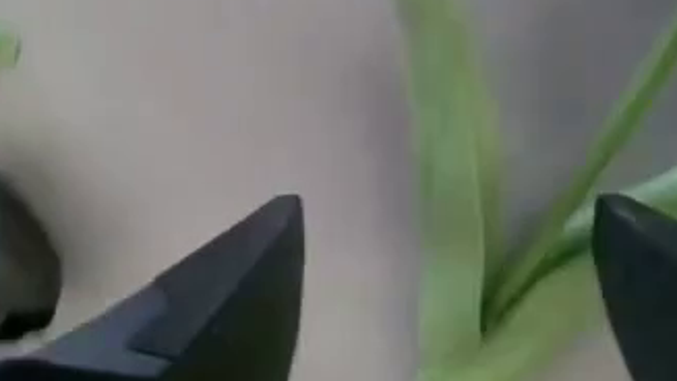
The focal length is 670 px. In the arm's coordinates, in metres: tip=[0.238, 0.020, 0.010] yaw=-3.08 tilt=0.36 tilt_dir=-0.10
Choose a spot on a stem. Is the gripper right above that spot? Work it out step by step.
Stem: at (518, 276)
Spot straight below the gripper: (491, 181)
Gap right in the image ≈ 0.006 m
Gap up in the image ≈ -0.018 m
Image right, in the arm's axes = (cos(yaw), sin(yaw)) = (cos(-3.08), sin(-3.08)) = (-0.998, -0.062)
Image up, in the arm's axes = (-sin(yaw), cos(yaw)) = (0.062, -0.998)
Move = gap right × image right + gap up × image up = 0.006 × (-0.998, -0.062) + (-0.018) × (0.062, -0.998) = (-0.007, 0.018) m
New position = tip + move = (0.238, 0.020) + (-0.007, 0.018) = (0.231, 0.038) m
Distance to move = √((-0.007)² + 0.018²) = 0.019 m
Lined up (within 0.02 m)? 0.019 < 0.02, so yes
